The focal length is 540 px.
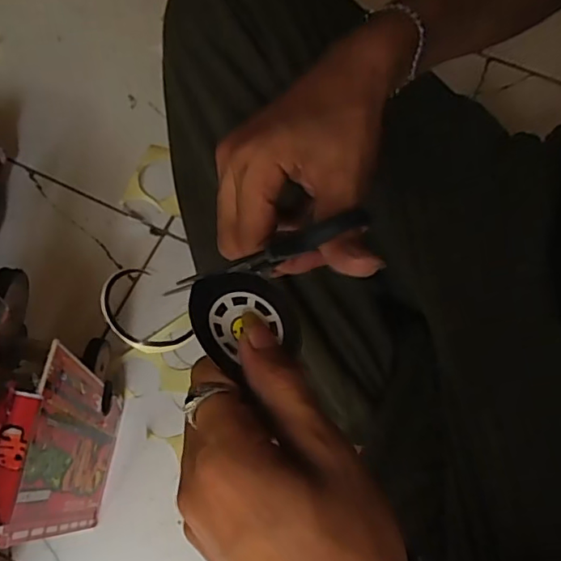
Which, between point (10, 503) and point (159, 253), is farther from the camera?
point (159, 253)

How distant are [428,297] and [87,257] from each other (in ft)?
1.254

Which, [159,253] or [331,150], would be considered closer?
[331,150]

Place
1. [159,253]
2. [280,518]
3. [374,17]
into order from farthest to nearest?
[159,253] > [374,17] > [280,518]

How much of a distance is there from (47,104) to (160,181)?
180mm

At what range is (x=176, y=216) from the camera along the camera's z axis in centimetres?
66.4

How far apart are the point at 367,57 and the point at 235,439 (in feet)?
0.729

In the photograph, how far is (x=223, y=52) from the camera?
0.452m

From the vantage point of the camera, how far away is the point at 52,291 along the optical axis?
0.597 metres

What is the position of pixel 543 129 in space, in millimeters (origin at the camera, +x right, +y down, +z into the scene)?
(328, -185, 774)

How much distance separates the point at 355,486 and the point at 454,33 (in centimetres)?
29.3

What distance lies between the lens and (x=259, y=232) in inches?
11.62

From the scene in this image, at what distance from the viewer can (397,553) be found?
17.9 centimetres

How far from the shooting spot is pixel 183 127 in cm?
49.3

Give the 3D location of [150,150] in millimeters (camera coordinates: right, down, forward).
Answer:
(-165, -159, 688)

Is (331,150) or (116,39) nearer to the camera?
(331,150)

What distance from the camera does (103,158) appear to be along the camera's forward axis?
0.676 meters

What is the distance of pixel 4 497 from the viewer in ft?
0.990

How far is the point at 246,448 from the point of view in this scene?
186 mm

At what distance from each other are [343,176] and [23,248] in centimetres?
45.7

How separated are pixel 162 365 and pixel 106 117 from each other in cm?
33.2

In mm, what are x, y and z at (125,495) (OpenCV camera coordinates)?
(-165, 227, 534)

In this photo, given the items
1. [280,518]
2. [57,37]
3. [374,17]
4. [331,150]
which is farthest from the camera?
[57,37]
